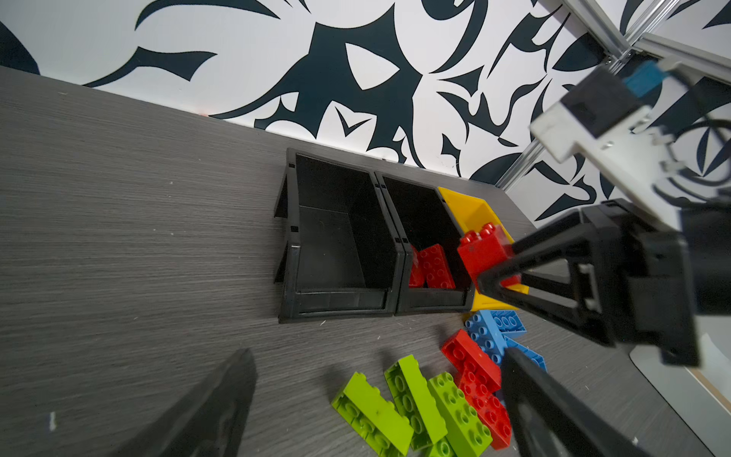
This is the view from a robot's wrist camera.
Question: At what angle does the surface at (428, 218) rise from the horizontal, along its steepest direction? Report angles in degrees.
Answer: ~90 degrees.

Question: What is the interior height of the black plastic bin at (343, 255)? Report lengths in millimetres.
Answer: ~79 mm.

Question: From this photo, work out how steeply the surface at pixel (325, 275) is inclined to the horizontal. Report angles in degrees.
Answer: ~3 degrees.

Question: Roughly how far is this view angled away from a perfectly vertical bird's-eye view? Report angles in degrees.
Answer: ~52 degrees.

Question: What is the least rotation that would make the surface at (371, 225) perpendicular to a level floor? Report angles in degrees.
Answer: ~0 degrees.

